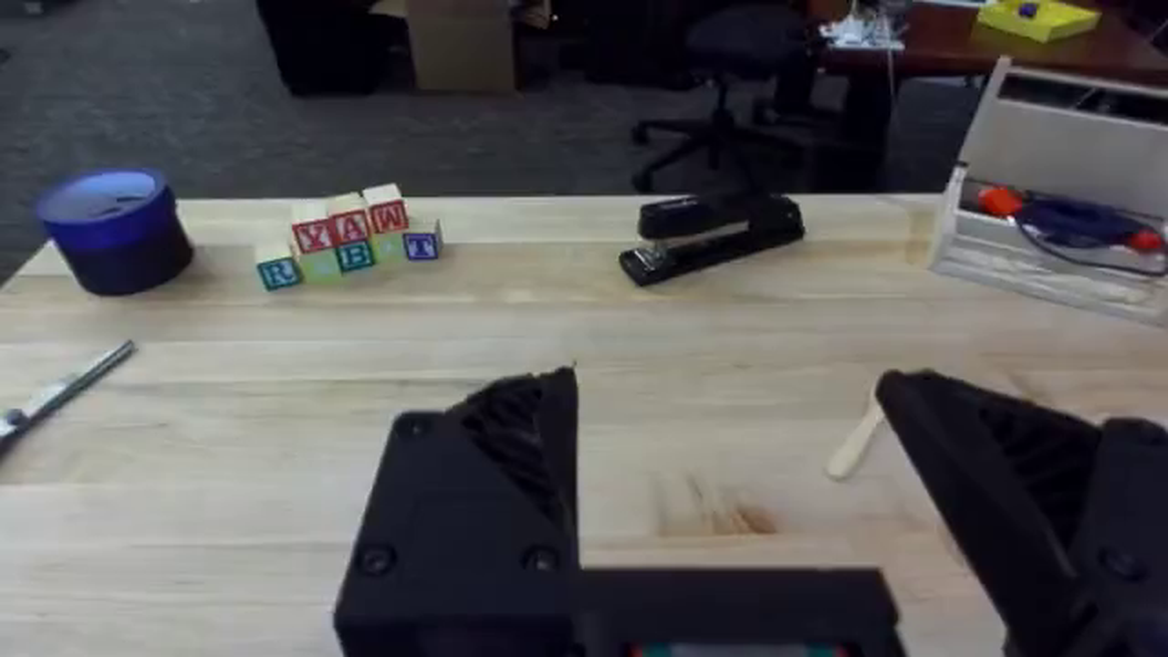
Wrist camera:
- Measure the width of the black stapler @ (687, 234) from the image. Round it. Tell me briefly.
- I'd put it at 0.06m.
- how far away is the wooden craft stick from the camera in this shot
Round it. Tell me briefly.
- Estimated at 0.44m.
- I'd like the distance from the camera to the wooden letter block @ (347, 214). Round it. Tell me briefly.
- About 0.56m from the camera.
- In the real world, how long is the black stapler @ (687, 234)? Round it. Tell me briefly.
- I'd say 0.17m.
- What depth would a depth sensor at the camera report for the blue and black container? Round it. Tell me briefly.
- Estimated at 0.54m.
